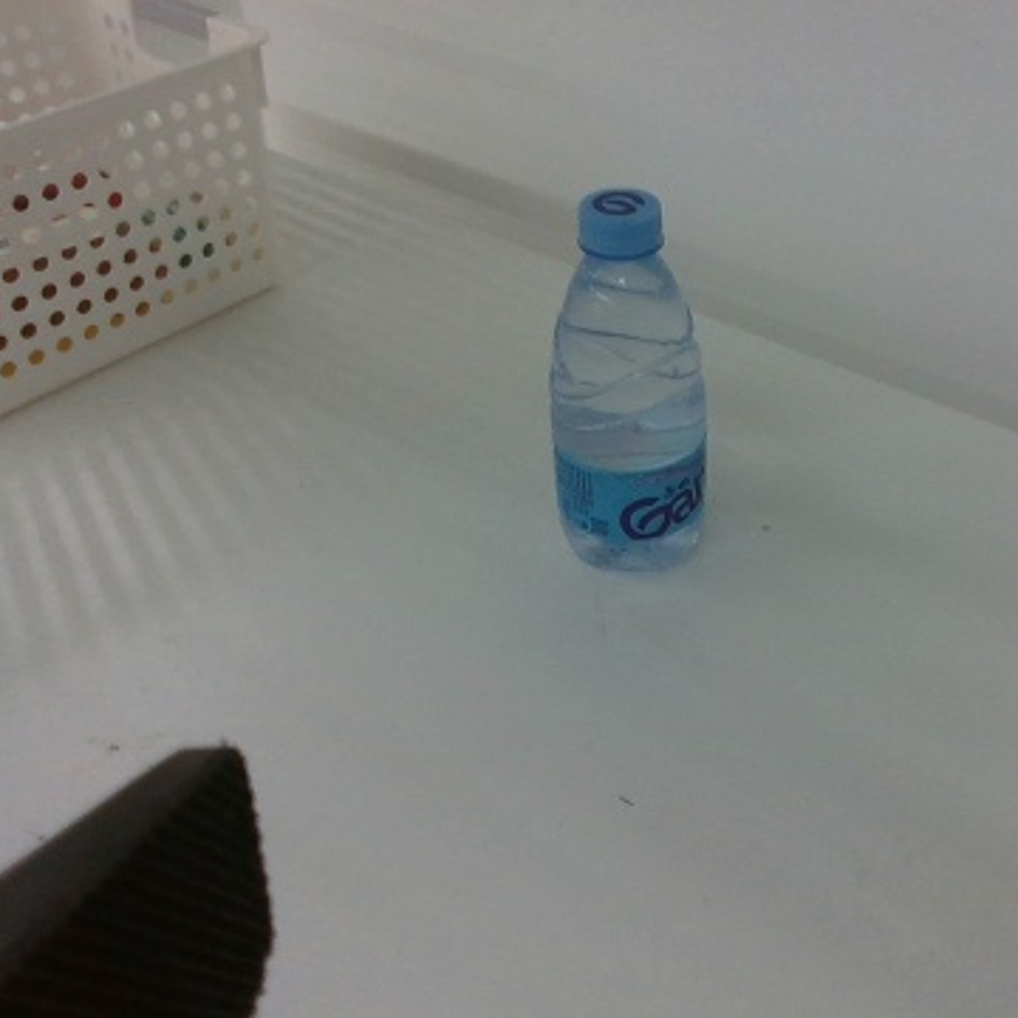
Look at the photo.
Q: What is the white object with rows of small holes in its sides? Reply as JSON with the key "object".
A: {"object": "plastic basket"}
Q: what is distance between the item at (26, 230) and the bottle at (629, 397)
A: Around 33.1 centimeters.
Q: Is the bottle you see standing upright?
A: Yes, the bottle is standing upright.
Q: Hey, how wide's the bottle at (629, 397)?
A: Around 6.3 centimeters.
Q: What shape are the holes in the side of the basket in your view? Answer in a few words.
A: Small and round
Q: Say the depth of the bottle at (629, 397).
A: Around 51.1 centimeters.
